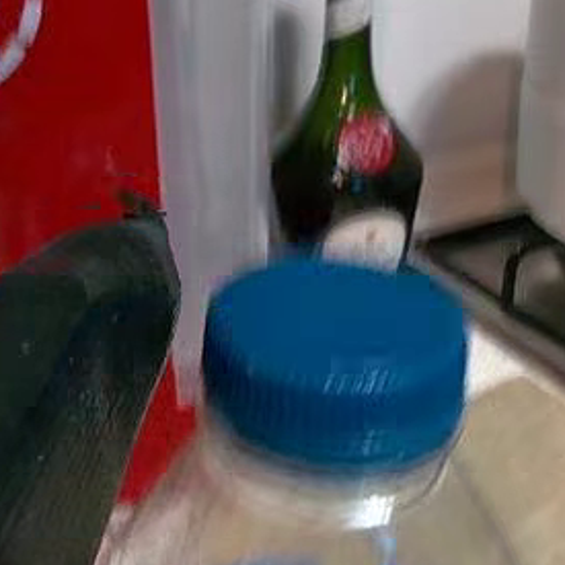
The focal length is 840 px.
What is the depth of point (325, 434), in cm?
8.3
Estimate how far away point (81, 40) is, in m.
0.26
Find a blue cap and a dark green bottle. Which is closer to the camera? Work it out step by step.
Blue cap: pixel (333, 362), depth ≈ 8.5 cm
Dark green bottle: pixel (348, 171), depth ≈ 47.3 cm
Depths: 8.5 < 47.3
Answer: blue cap
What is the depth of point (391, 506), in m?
0.09
